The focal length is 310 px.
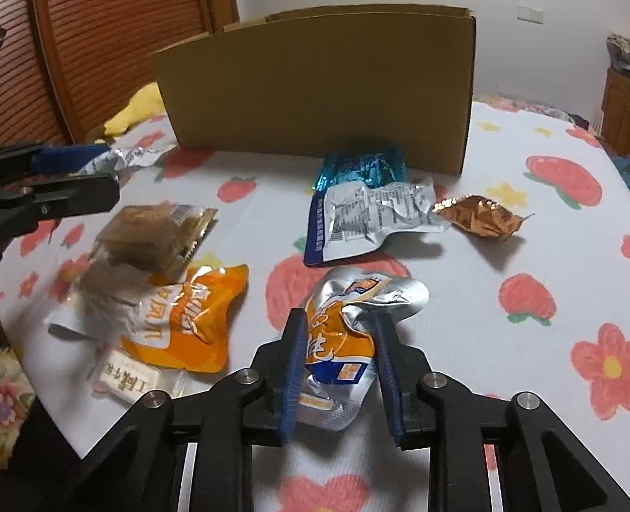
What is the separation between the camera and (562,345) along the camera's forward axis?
114 millimetres

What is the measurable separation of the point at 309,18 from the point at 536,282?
0.220 m

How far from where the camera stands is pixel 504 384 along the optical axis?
0.365 feet

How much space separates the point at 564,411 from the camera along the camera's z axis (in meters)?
0.093

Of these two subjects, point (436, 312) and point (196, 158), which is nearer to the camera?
point (436, 312)

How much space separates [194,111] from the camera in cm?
27.6

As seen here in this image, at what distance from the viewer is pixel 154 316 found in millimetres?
146

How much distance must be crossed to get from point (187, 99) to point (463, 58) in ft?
0.835

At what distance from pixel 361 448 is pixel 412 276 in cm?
9.3

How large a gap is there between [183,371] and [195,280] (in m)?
0.051

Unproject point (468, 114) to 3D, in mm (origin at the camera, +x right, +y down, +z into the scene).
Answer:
(103, -96, 177)

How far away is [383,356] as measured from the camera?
0.092 metres

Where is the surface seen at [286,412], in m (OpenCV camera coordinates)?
(-0.008, 0.041, 0.074)

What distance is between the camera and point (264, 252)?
19.2cm

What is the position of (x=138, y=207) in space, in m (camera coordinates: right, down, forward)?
(-0.141, -0.036, 0.217)

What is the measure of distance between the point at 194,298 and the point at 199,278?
0.055 feet

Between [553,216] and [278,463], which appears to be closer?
[278,463]

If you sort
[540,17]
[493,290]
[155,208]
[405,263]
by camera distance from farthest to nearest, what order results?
[540,17] → [155,208] → [405,263] → [493,290]

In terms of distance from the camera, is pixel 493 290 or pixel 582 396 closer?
pixel 582 396

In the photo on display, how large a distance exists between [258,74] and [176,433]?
0.244 meters

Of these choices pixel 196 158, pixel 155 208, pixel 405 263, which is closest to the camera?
pixel 405 263

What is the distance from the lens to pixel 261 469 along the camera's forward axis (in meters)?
0.106

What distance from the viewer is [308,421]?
10.3 cm
